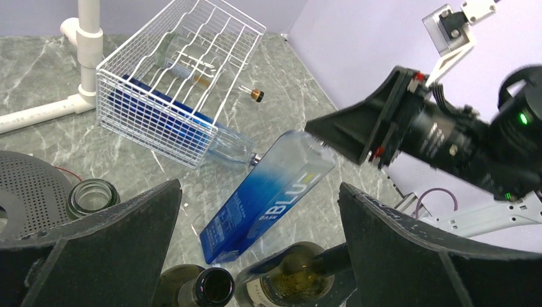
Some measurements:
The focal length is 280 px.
In image coordinates, the gripper lies on the following side of the wine bottle at pixel (288,279): left.
The rack at pixel (153,105) and the blue bottle at pixel (296,163) differ in distance from the gripper's fingertips, and the farther object is the rack.
Toward the wine bottle at pixel (288,279), the rack at pixel (153,105) must move in the image in this vertical direction: down.
